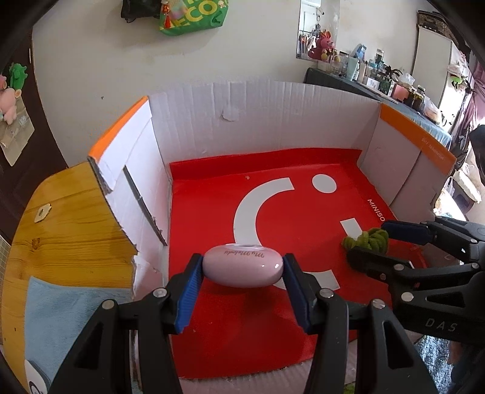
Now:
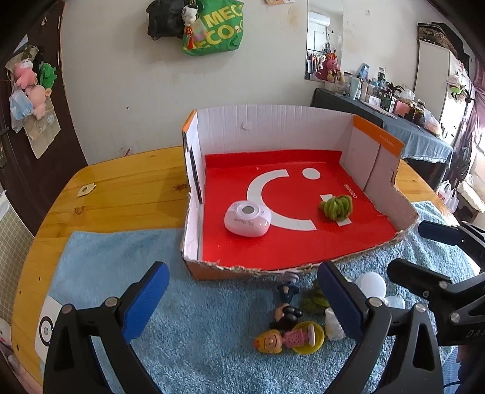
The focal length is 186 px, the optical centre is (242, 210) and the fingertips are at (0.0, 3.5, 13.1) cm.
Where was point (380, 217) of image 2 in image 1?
[414, 251]
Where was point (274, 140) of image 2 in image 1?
[272, 135]
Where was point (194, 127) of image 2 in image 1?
[139, 125]
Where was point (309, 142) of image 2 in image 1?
[321, 137]
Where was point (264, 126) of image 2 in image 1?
[256, 114]
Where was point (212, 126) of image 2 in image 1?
[175, 118]
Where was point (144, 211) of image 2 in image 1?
[96, 253]
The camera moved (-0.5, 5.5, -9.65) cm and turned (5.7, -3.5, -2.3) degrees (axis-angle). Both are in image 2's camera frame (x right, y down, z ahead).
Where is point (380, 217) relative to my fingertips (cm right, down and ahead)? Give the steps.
Match in image 1: (414, 251)
Lens distortion: too large to triangulate
Depth ≈ 21.5 cm
Right of the camera ≈ 19.9 cm
Down from the camera ≈ 1.1 cm
From the fingertips = (right, down, depth) - fingertips = (19.9, 1.1, 21.5) - (0.0, 3.5, 13.1) = (19.9, -2.4, 8.4) cm
Between the fingers? no
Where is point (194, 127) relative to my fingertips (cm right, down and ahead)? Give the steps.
Match in image 1: (139, 125)
Lens distortion: too large to triangulate
Depth ≈ 22.3 cm
Right of the camera ≈ -6.4 cm
Down from the camera ≈ -10.9 cm
From the fingertips = (right, down, depth) - fingertips = (-6.4, -10.9, 22.3) - (0.0, 3.5, 13.1) = (-6.4, -14.4, 9.2) cm
Between the fingers? no
